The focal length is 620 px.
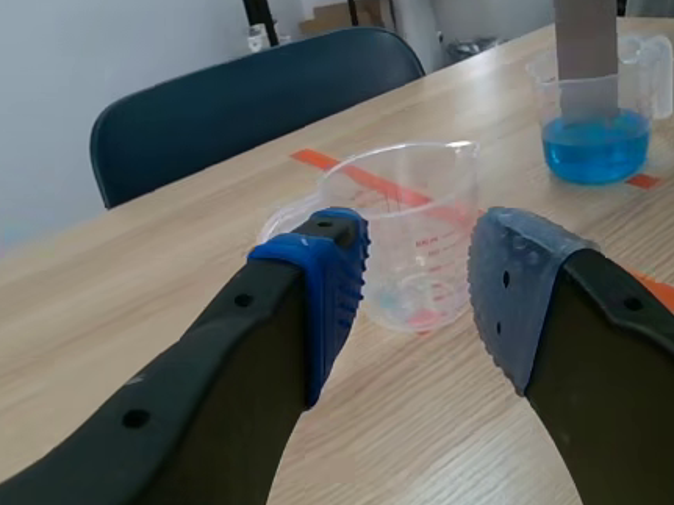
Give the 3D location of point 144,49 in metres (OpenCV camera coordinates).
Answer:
(-0.667, -0.708, 2.146)

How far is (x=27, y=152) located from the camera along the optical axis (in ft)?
6.234

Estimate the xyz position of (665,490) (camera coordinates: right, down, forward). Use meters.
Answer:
(0.052, 0.038, 0.096)

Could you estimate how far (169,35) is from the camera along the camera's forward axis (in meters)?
2.215

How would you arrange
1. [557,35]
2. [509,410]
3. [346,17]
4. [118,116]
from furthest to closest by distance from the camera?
[346,17] → [118,116] → [557,35] → [509,410]

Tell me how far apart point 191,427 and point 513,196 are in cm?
42.6

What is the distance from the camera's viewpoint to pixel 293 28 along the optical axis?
269.0cm

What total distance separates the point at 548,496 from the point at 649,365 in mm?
173

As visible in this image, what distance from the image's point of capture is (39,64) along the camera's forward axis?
189.6 centimetres

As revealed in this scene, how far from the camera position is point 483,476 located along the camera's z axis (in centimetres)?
26.2

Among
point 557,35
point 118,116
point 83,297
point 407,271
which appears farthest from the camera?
point 118,116

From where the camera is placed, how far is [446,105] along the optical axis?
2.262ft

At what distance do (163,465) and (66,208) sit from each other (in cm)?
212.5

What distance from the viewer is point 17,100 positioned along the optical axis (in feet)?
6.115

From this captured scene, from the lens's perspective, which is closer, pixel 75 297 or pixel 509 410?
pixel 509 410

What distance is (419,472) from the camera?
272mm

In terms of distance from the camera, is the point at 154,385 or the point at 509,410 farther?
the point at 509,410

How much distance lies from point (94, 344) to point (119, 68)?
188.8 cm

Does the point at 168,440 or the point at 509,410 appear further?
the point at 509,410

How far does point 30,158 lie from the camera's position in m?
1.906

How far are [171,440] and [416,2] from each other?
264.9 cm

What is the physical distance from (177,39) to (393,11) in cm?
92.2

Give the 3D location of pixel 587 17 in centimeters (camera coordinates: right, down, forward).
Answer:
(17.6, -16.6, 42.2)
